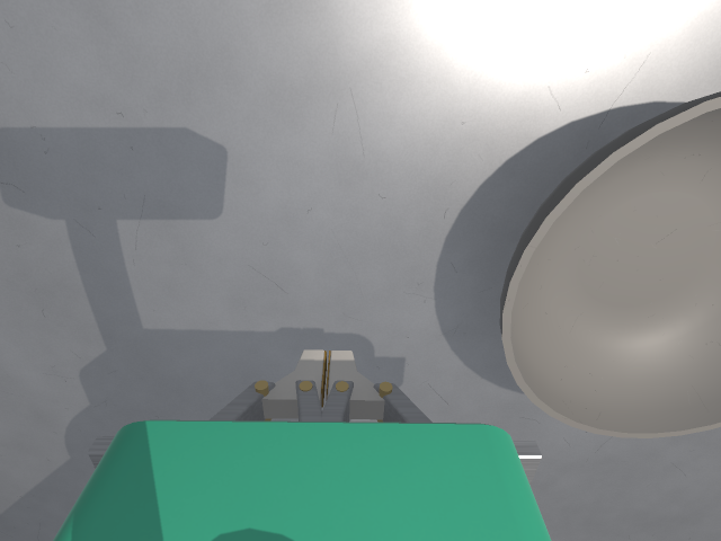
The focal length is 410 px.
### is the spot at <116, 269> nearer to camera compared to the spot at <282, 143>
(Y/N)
N

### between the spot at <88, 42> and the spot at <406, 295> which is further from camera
the spot at <406, 295>

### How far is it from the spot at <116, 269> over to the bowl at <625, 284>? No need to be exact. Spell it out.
twenty-two centimetres

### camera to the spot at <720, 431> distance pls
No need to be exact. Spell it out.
twenty-three centimetres

